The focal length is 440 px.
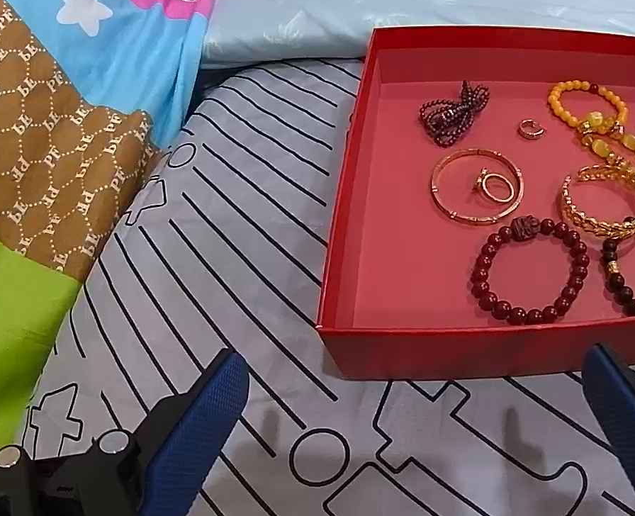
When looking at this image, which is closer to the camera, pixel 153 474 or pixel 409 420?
pixel 153 474

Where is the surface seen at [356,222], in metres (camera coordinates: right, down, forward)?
(0.020, -0.018, 0.221)

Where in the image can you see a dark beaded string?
[454, 111]

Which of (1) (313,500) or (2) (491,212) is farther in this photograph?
(2) (491,212)

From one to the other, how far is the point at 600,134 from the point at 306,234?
209mm

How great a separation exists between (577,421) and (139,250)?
25.9 cm

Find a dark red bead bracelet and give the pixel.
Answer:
(530, 271)

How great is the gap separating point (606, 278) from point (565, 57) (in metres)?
0.19

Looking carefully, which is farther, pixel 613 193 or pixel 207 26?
pixel 207 26

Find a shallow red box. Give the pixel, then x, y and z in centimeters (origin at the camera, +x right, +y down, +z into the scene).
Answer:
(553, 352), at (8.8, 3.8, 14.5)

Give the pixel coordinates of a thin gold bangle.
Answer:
(477, 193)

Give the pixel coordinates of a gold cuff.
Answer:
[607,207]

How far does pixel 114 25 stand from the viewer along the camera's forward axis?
34.9 cm

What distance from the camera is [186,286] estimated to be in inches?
9.43

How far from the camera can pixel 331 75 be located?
0.34 metres

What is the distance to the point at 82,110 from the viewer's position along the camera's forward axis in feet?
1.08

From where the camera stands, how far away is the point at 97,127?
326mm

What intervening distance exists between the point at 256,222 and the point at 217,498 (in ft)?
0.51

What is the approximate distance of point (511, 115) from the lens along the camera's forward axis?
0.885ft

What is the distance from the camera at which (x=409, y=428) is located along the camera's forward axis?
0.559 feet

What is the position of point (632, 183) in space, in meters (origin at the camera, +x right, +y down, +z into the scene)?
(0.187, -0.043, 0.210)

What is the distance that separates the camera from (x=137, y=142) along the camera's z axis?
0.32m
